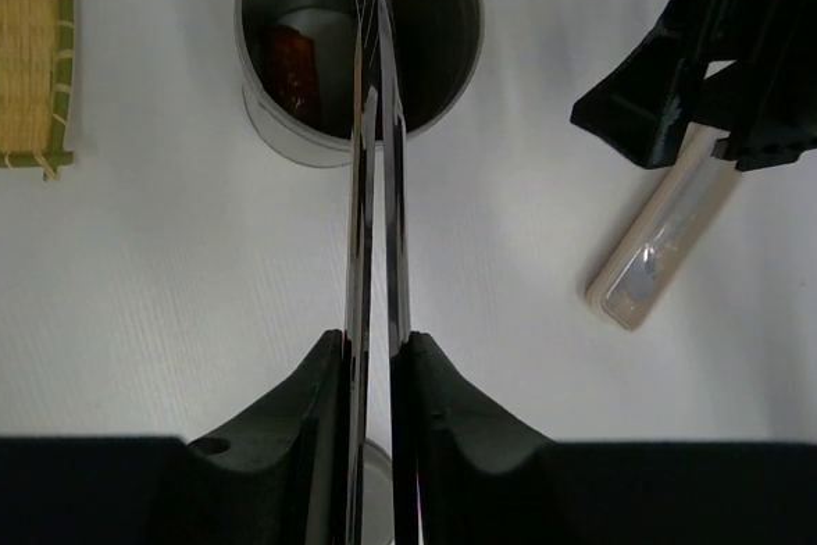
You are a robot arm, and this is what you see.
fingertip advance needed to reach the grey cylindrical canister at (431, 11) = 188 millimetres
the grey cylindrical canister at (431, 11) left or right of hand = right
